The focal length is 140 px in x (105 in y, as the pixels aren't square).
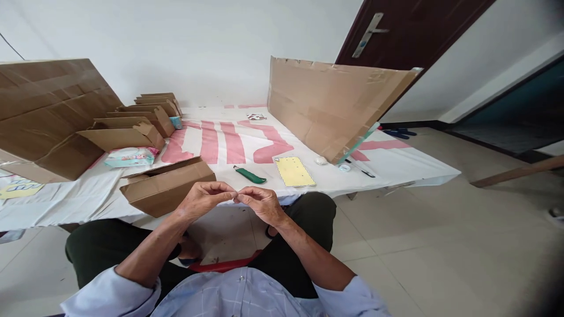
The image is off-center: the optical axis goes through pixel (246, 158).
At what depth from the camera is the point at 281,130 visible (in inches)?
33.22

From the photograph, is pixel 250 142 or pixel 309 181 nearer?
pixel 309 181

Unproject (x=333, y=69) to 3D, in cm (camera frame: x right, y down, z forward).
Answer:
(28.5, -38.7, 45.4)

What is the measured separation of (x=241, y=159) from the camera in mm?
641

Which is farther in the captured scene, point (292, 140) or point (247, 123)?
point (247, 123)

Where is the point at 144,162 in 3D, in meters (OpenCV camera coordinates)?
(-0.437, 0.017, 0.590)

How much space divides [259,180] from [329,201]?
24.4 centimetres

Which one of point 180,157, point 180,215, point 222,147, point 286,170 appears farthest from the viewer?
point 222,147

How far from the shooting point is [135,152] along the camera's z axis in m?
0.58

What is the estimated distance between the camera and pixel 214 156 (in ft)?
2.16

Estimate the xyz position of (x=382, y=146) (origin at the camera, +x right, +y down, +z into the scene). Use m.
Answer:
(0.701, -0.092, 0.718)

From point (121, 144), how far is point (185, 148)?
0.25 meters

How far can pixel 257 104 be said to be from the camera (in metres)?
1.19

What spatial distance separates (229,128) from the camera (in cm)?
86.7

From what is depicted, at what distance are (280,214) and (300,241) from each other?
7.7 centimetres

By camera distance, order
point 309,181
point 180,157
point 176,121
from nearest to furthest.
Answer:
point 309,181 → point 180,157 → point 176,121

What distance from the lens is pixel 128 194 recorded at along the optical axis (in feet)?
1.05

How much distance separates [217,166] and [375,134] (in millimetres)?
918

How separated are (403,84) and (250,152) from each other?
0.53 m

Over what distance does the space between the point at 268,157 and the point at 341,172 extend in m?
0.31

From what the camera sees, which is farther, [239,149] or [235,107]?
[235,107]

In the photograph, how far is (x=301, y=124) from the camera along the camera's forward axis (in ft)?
2.31

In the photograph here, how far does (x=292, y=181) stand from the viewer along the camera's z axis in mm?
528
